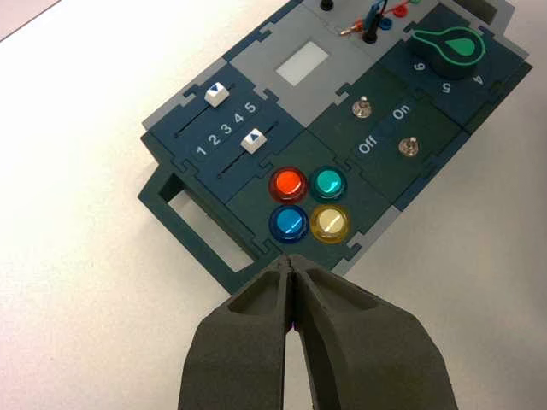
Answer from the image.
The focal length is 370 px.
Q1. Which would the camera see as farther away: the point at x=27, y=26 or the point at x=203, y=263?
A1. the point at x=27, y=26

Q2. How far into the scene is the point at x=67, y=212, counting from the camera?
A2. roughly 39.3 cm

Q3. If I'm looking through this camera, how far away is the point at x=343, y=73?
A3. roughly 34.7 cm

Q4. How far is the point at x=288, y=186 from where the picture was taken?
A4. roughly 30.5 cm

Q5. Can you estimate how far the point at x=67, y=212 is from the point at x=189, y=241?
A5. roughly 17.8 cm

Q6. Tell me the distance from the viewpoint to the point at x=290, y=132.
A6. roughly 32.8 cm

